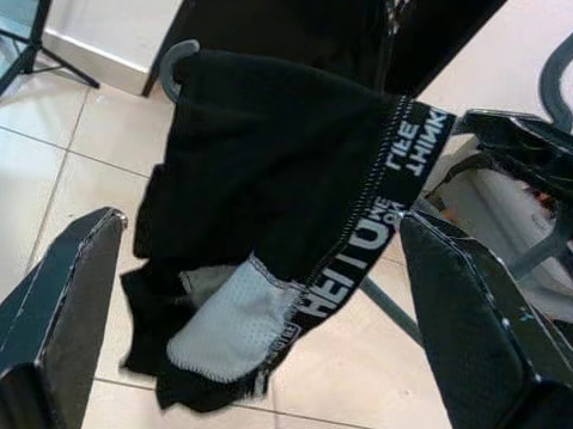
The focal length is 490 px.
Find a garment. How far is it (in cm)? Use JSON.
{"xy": [285, 178], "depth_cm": 27.2}
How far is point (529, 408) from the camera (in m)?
0.067
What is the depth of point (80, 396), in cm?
8.2
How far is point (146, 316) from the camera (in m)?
0.323
